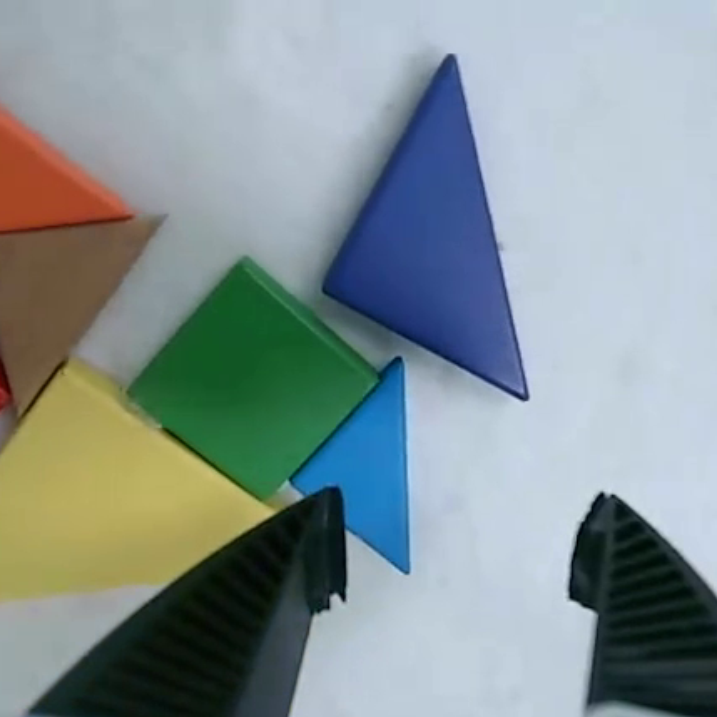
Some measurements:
### Which way must the small tan triangle at (49, 279) move to reach the blue triangle at (416, 266), left or right?
right

### Is the green block at (253, 383) wider than 8 cm across?
No

### Compared to the blue triangle at (416, 266), which way vertically is the green block at (253, 383) in the image, down or up?
down

### Toward the green block at (253, 383): must the blue triangle at (416, 266) shift left or right in the frame?
left

